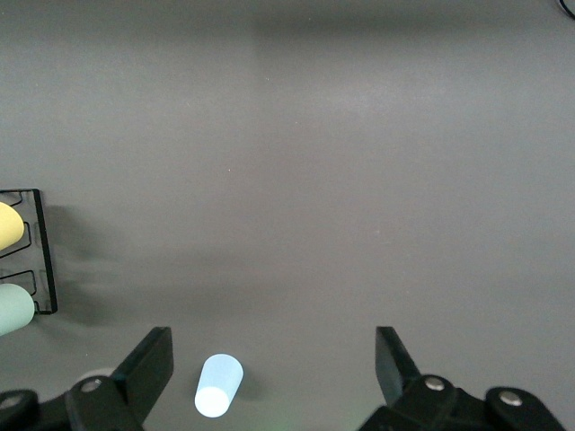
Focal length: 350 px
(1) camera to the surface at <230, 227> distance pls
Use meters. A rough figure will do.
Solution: Approximately 0.60 meters.
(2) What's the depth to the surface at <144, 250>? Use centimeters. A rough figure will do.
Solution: It's 61 centimeters away.
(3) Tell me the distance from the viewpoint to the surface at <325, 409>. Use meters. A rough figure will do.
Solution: Maybe 0.66 meters.
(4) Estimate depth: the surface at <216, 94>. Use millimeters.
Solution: 552 millimeters or so.
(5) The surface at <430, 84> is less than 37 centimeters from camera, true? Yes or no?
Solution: no
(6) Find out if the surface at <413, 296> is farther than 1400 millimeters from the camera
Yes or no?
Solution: no
